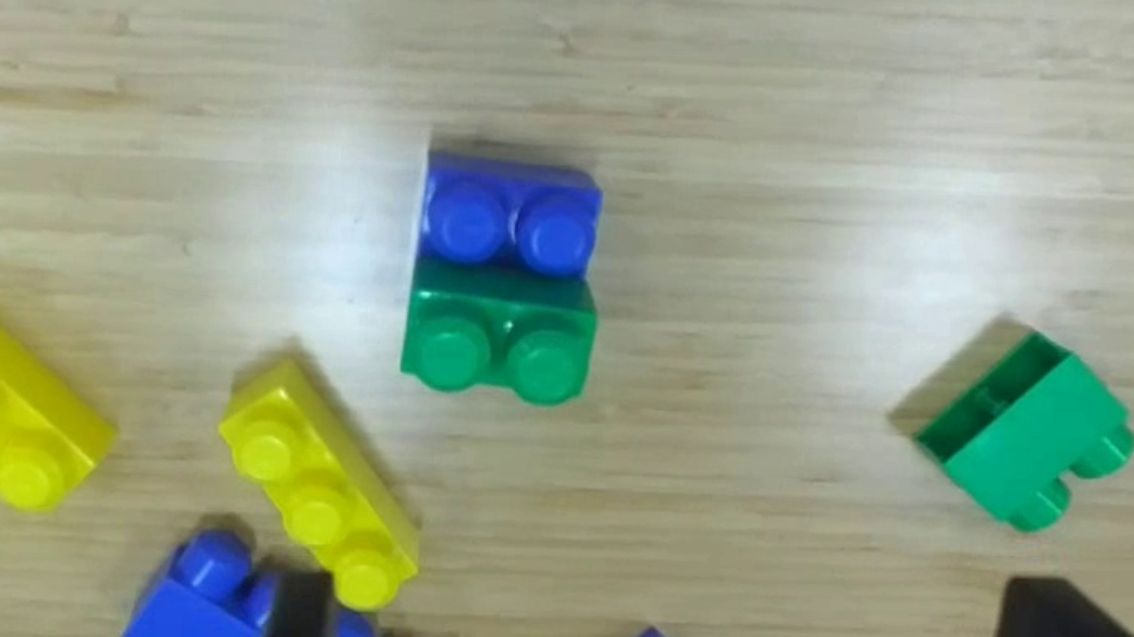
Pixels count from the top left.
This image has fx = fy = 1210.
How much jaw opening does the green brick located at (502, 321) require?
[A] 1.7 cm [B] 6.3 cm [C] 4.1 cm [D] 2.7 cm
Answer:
[C]
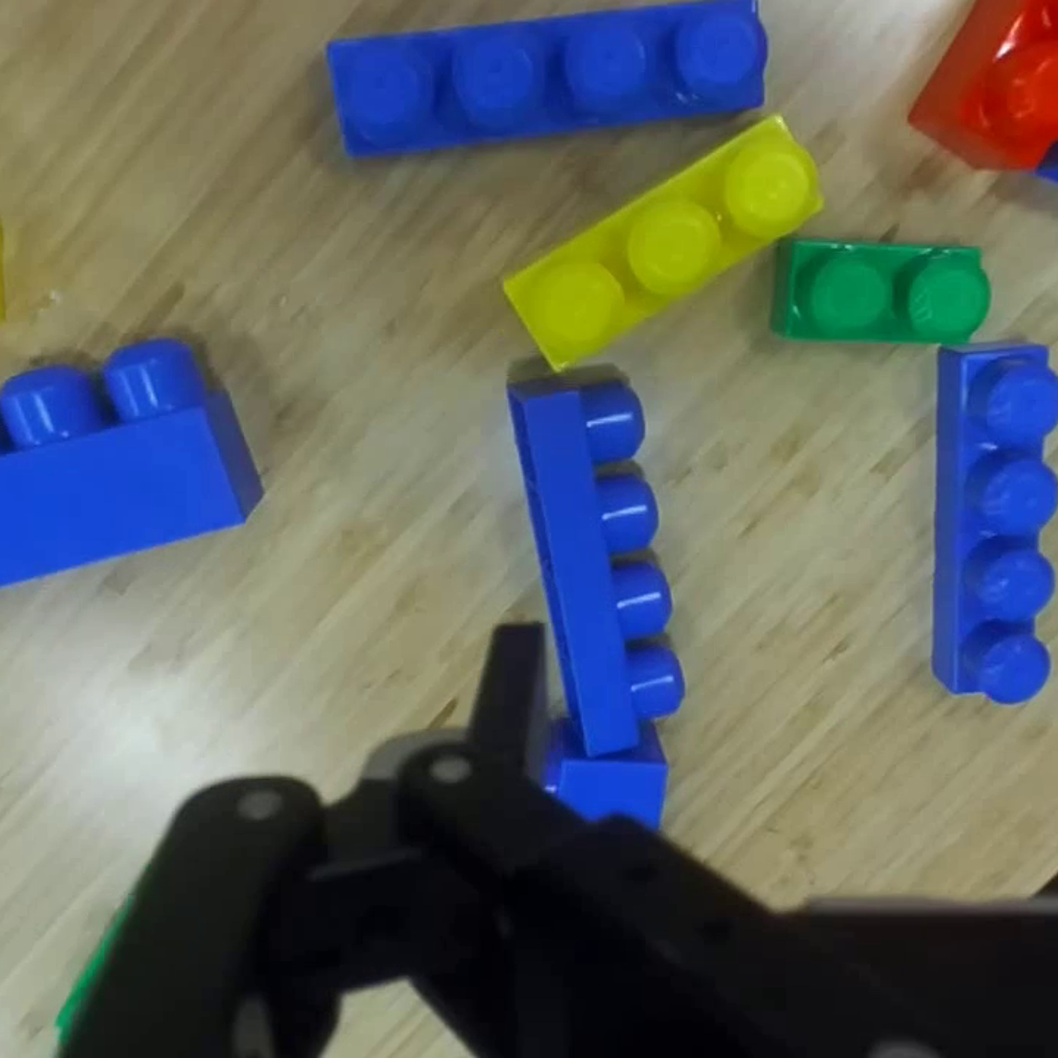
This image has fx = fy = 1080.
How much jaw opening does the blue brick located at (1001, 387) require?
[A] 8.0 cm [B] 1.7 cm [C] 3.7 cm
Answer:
[C]
